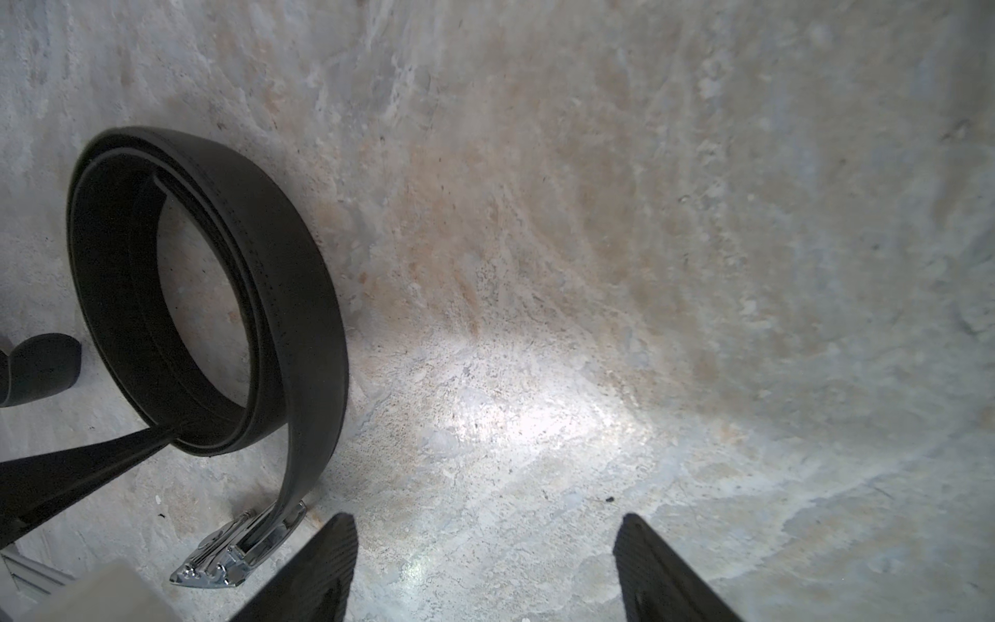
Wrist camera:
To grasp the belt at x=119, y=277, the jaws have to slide left.
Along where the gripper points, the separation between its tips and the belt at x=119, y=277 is 126 millimeters.
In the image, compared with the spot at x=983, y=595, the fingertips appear higher.
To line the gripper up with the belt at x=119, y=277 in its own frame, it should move 210 millimeters to the left and 23 millimeters up.
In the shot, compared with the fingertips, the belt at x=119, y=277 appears higher.
